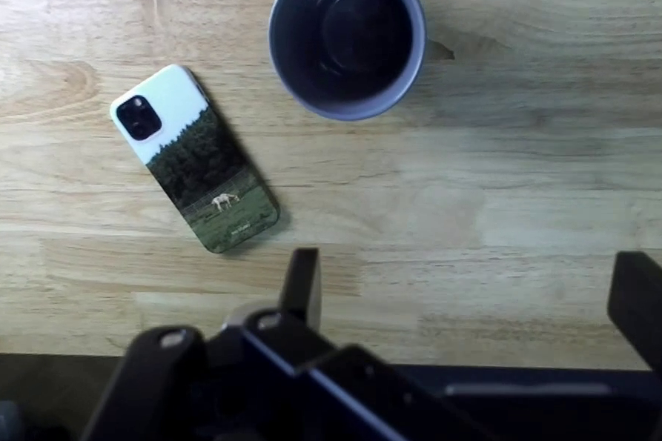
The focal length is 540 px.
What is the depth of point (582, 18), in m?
0.394
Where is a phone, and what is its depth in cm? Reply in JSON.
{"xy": [193, 161], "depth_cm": 43.9}
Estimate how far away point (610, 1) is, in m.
0.389
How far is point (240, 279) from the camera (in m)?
0.485
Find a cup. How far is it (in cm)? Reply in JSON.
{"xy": [348, 39], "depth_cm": 39.9}
